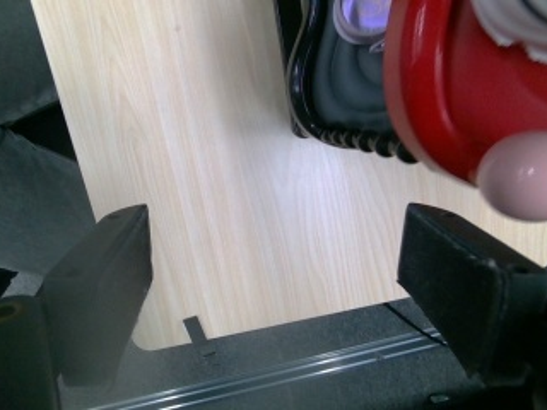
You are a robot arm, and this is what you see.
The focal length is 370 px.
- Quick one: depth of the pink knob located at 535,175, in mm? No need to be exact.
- 125mm
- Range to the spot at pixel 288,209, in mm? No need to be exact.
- 479mm
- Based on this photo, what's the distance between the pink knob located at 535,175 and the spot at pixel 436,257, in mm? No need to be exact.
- 63mm
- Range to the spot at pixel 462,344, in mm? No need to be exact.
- 80mm
